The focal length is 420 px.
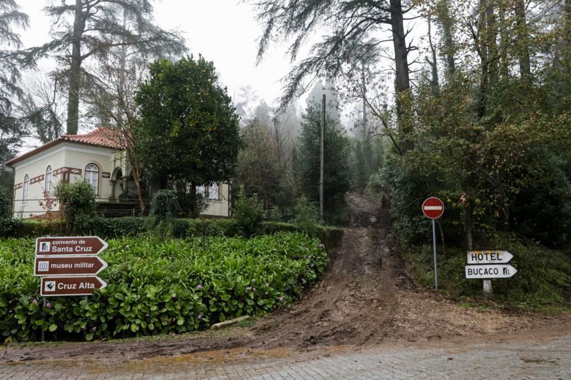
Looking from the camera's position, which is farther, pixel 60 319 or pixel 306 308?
pixel 306 308

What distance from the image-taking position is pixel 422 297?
10.5 m

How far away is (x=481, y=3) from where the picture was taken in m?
11.1

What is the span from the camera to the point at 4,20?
28171 mm

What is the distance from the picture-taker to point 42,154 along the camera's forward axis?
24.1 metres

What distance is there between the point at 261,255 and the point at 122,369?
19.5ft

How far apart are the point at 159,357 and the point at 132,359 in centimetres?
38

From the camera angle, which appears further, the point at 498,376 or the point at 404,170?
the point at 404,170

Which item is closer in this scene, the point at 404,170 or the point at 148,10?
the point at 404,170

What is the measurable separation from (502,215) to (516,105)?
427 cm

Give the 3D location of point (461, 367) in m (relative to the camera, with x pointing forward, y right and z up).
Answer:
(5.34, 2.23, -2.25)

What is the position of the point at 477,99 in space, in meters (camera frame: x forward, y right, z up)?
(10.98, 5.10, 2.41)

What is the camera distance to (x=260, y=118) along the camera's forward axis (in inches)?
1587

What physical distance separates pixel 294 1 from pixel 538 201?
11509mm

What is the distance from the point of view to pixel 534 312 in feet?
31.7

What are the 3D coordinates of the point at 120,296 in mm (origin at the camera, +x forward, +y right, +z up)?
(7973, -3076, -1983)

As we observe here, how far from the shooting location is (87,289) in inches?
301

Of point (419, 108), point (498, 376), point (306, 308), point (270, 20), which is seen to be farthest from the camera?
point (270, 20)

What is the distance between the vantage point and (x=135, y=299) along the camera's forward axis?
8.02 metres

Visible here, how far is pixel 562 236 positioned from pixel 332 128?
43.2 ft

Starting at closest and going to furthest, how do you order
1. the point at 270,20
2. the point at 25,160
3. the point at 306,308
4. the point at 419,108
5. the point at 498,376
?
the point at 498,376, the point at 306,308, the point at 419,108, the point at 270,20, the point at 25,160

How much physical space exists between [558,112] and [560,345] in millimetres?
9232

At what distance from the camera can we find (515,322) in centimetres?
877
